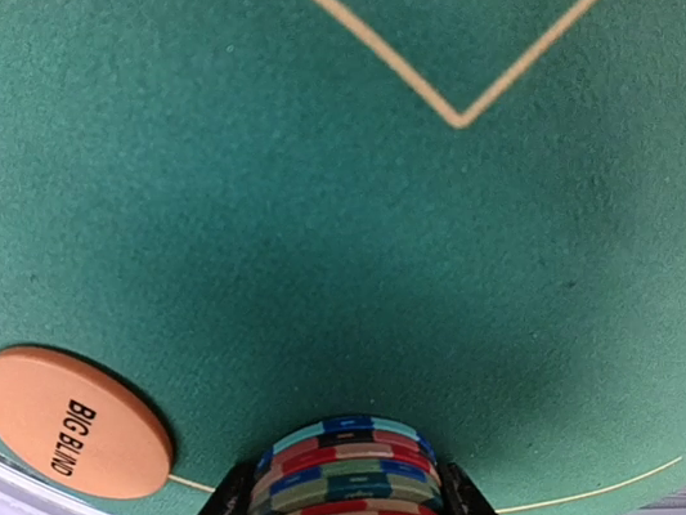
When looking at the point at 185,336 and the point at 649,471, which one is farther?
the point at 649,471

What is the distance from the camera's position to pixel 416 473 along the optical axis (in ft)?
0.231

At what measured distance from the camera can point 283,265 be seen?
2.48 inches

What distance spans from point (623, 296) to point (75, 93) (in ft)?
0.313

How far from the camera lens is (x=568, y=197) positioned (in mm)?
60

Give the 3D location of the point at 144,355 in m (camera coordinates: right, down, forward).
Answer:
(-0.035, 0.017, 0.071)

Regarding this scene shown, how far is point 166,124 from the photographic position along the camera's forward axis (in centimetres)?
5.1

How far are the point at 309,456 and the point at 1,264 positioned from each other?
6.4 centimetres

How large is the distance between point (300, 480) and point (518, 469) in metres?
0.062

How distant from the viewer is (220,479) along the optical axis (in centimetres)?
9.1

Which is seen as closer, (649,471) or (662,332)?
(662,332)

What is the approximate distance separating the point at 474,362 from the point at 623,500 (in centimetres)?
11.3

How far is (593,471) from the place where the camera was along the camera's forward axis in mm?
103

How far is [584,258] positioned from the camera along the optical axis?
0.065m

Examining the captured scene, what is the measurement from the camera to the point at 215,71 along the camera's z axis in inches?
1.92

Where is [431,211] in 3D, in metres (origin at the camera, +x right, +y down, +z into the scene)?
(0.012, -0.006, 0.060)

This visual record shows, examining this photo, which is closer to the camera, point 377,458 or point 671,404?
point 377,458

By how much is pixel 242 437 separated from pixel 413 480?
36 mm

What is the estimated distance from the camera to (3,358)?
6.7cm

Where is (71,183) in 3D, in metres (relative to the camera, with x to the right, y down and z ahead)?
(-0.039, -0.011, 0.054)

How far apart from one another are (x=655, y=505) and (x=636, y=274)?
0.153m
